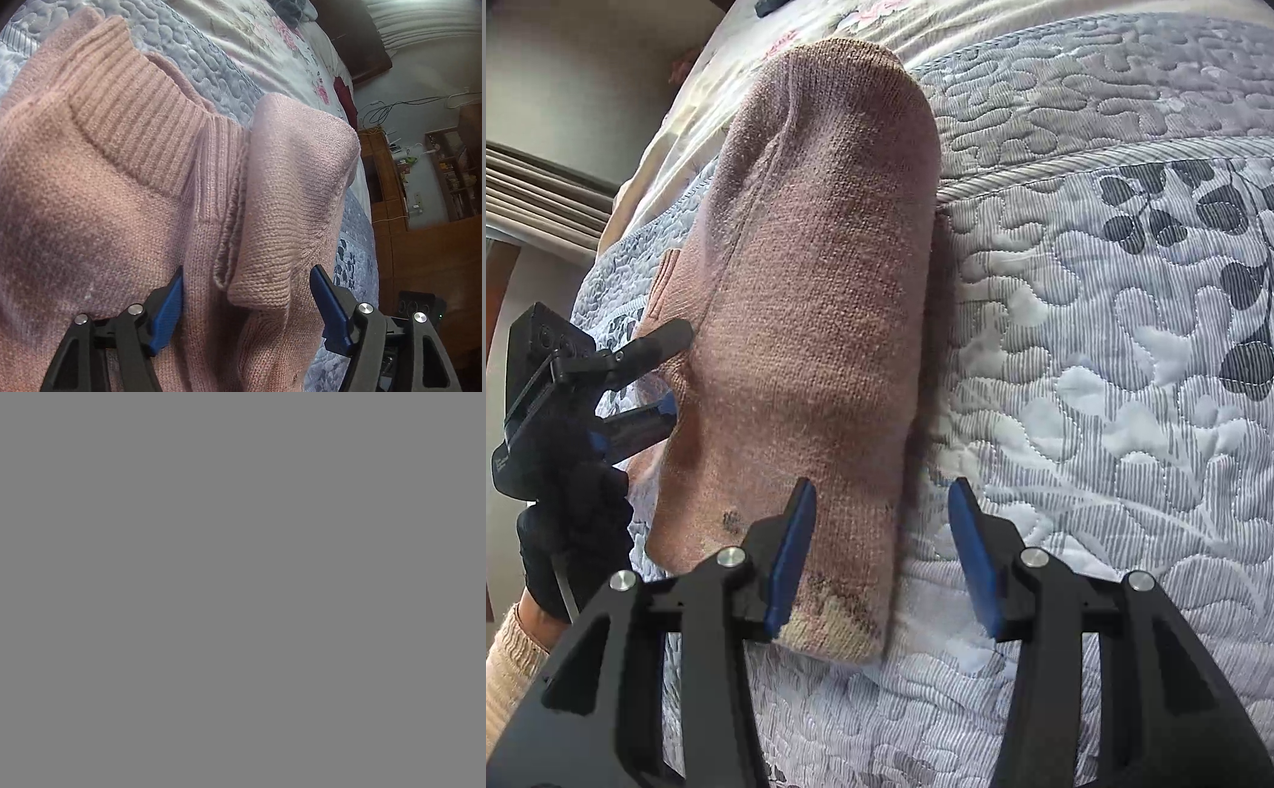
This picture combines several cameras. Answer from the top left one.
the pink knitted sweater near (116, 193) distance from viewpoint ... 9.2 centimetres
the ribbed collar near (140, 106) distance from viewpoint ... 10.7 centimetres
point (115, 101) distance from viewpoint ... 9.2 centimetres
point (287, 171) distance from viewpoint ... 11.8 centimetres
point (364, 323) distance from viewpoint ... 6.1 centimetres
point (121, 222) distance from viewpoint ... 9.1 centimetres
